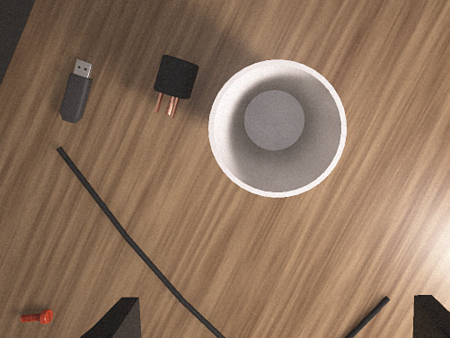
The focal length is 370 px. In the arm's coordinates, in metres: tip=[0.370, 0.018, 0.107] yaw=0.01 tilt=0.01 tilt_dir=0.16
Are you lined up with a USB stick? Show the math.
USB stick: pixel (76, 92)
Spot straight below the gripper: (270, 187)
Error right in the image ≈ -0.153 m
Error up in the image ≈ 0.083 m
Image right, in the arm's axes = (cos(yaw), sin(yaw)) = (cos(0.01), sin(0.01)) = (1.000, 0.010)
Image up, in the arm's axes = (-sin(yaw), cos(yaw)) = (-0.010, 1.000)
Move = error right · image right + error up · image up = -0.153 · (1.000, 0.010) + 0.083 · (-0.010, 1.000) = (-0.154, 0.081) m
New position = tip + move = (0.370, 0.018) + (-0.154, 0.081) = (0.216, 0.099) m
Distance to move = √((-0.154)² + 0.081²) = 0.174 m
Lined up (within 0.02 m)? 0.174 ≥ 0.02, so no
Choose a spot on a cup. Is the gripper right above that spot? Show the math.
Cup: pixel (277, 128)
Spot straight below the gripper: (270, 187)
Error right in the image ≈ 0.007 m
Error up in the image ≈ 0.051 m
Image right, in the arm's axes = (cos(yaw), sin(yaw)) = (cos(0.01), sin(0.01)) = (1.000, 0.010)
Image up, in the arm's axes = (-sin(yaw), cos(yaw)) = (-0.010, 1.000)
Move = error right · image right + error up · image up = 0.007 · (1.000, 0.010) + 0.051 · (-0.010, 1.000) = (0.006, 0.051) m
New position = tip + move = (0.370, 0.018) + (0.006, 0.051) = (0.376, 0.069) m
Distance to move = √(0.006² + 0.051²) = 0.051 m
Lined up (within 0.02 m)? 0.051 ≥ 0.02, so no
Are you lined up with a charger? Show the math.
Charger: pixel (174, 82)
Spot straight below the gripper: (270, 187)
Error right in the image ≈ -0.069 m
Error up in the image ≈ 0.088 m
Image right, in the arm's axes = (cos(yaw), sin(yaw)) = (cos(0.01), sin(0.01)) = (1.000, 0.010)
Image up, in the arm's axes = (-sin(yaw), cos(yaw)) = (-0.010, 1.000)
Move = error right · image right + error up · image up = -0.069 · (1.000, 0.010) + 0.088 · (-0.010, 1.000) = (-0.070, 0.087) m
New position = tip + move = (0.370, 0.018) + (-0.070, 0.087) = (0.300, 0.105) m
Distance to move = √((-0.070)² + 0.087²) = 0.112 m
Lined up (within 0.02 m)? 0.112 ≥ 0.02, so no
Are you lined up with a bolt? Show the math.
Bolt: pixel (40, 317)
Spot straight below the gripper: (270, 187)
Error right in the image ≈ -0.198 m
Error up in the image ≈ -0.107 m
Image right, in the arm's axes = (cos(yaw), sin(yaw)) = (cos(0.01), sin(0.01)) = (1.000, 0.010)
Image up, in the arm's axes = (-sin(yaw), cos(yaw)) = (-0.010, 1.000)
Move = error right · image right + error up · image up = -0.198 · (1.000, 0.010) + (-0.107) · (-0.010, 1.000) = (-0.197, -0.109) m
New position = tip + move = (0.370, 0.018) + (-0.197, -0.109) = (0.173, -0.091) m
Distance to move = √((-0.197)² + (-0.109)²) = 0.225 m
Lined up (within 0.02 m)? 0.225 ≥ 0.02, so no
